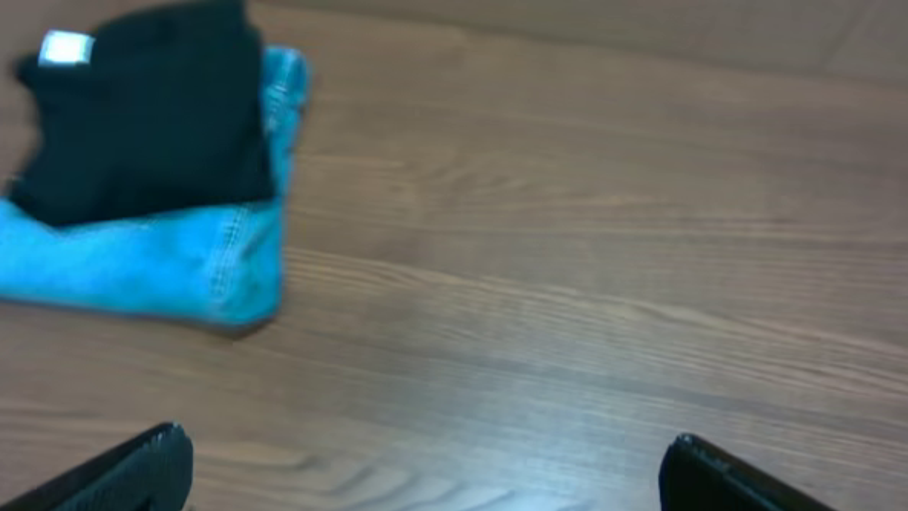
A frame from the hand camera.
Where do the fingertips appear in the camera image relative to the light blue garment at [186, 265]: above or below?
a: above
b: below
b
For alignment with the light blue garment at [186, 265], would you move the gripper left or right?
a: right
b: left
b
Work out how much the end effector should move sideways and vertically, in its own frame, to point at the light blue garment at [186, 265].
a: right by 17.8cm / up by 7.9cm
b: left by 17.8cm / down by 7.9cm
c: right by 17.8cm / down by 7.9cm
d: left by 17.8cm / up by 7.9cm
b
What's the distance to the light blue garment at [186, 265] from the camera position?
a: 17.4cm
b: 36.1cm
b
